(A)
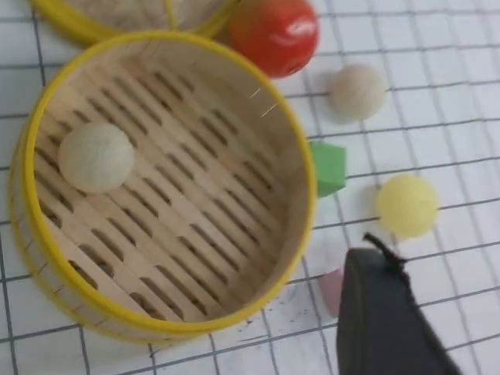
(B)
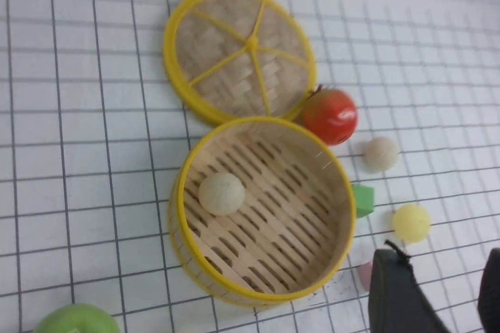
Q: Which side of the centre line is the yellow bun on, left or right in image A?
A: right
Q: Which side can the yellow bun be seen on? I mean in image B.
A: right
